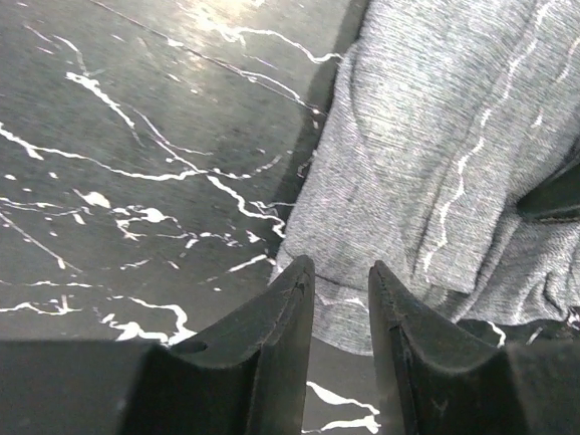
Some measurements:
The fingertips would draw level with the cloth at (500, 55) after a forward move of 3.0 in.
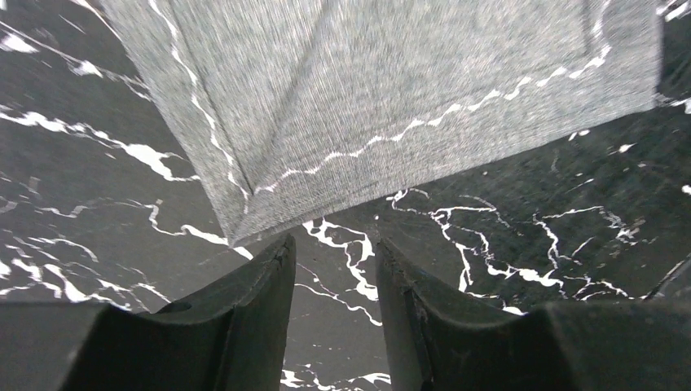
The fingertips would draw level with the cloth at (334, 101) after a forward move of 2.9 in.
